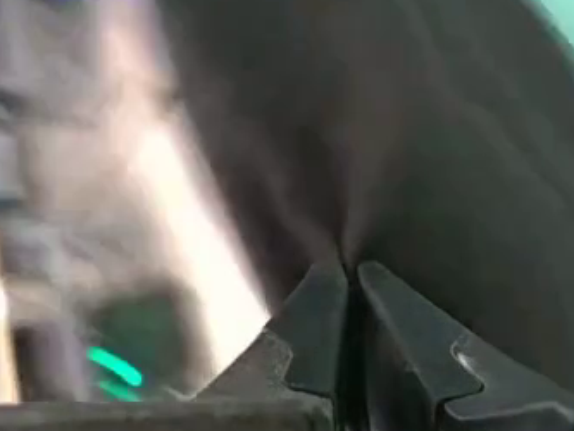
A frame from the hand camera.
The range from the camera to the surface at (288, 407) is 3.7 cm.
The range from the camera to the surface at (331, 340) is 7.4 cm.
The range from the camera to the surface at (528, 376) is 6.4 cm.
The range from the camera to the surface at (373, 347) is 8.7 cm.
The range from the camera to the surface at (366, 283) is 9.4 cm.
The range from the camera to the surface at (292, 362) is 6.7 cm.
